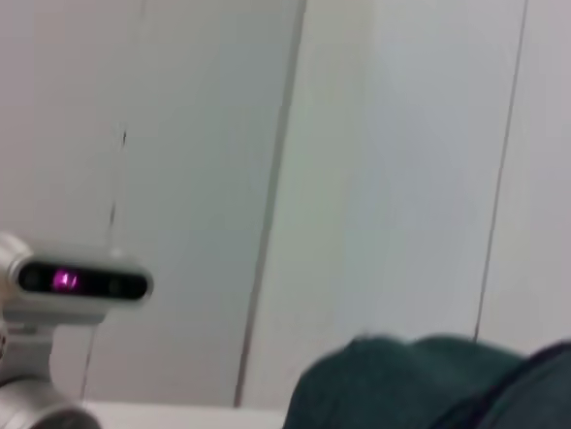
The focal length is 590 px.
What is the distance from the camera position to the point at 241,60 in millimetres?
1267

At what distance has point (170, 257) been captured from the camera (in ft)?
4.21

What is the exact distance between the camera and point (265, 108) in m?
1.28

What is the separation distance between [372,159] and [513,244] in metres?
0.33

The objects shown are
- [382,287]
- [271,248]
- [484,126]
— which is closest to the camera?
[484,126]

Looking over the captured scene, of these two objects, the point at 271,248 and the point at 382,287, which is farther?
the point at 271,248

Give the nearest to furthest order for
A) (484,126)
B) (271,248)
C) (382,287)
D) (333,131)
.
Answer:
1. (484,126)
2. (382,287)
3. (333,131)
4. (271,248)

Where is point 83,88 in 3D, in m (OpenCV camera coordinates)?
(-0.415, -0.258, 1.219)

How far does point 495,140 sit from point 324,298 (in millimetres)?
446

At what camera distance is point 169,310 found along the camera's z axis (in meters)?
1.31

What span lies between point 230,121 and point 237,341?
1.623 ft

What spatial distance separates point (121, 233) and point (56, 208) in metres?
0.14

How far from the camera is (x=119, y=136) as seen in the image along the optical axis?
4.072 ft

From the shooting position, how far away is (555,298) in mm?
559

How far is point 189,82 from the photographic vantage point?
1.25 metres

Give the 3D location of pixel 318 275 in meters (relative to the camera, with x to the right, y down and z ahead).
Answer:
(0.059, 0.108, 1.039)

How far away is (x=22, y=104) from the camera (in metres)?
1.21

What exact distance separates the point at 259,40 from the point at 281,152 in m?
0.24

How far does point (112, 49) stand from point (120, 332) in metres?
0.61

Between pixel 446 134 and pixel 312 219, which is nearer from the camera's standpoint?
pixel 446 134

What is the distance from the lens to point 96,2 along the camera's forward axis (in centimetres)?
120.3

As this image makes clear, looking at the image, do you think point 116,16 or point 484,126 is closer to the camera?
point 484,126

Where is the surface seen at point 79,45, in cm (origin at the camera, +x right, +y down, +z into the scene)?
(-41.8, -34.4, 120.8)
